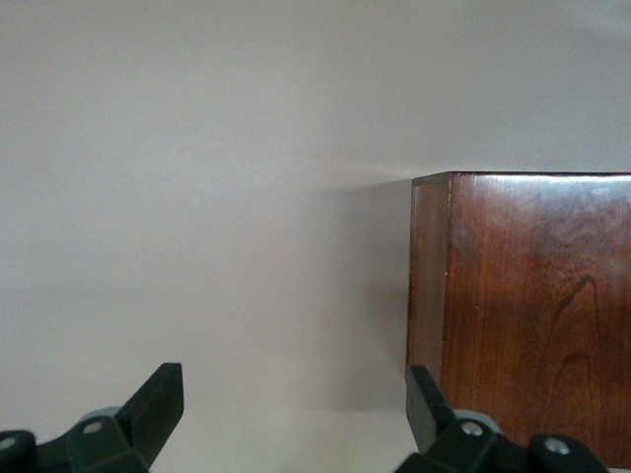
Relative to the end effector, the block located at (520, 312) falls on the right.
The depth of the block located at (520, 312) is 16.8 in.
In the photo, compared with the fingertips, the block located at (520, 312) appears higher.
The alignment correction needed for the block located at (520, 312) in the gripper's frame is 9.3 in to the right and 1.6 in down.
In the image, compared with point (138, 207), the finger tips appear lower.
